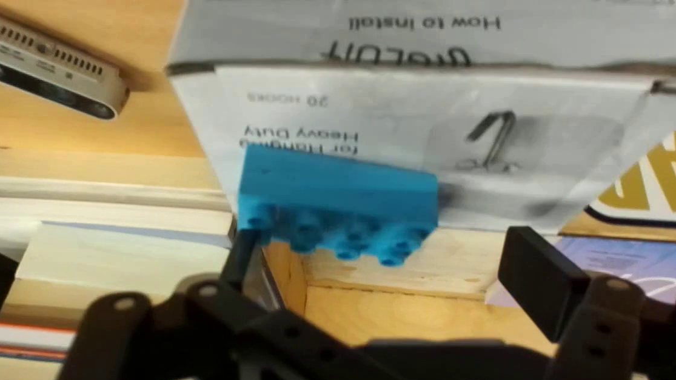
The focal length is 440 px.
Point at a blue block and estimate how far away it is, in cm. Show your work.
Position in the image: (347, 206)
Opposite edges: (239, 192), (436, 225)
Apparent span = √((436 − 239)² + (225 − 192)²) = 200 px
Actual span ≈ 6.3 cm
Depth = focal length × actual span / apparent span = 440 × 6.3 / 200 = 13.9 cm
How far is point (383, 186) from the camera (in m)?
0.144
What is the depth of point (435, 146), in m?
0.134
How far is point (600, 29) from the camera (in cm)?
10.8
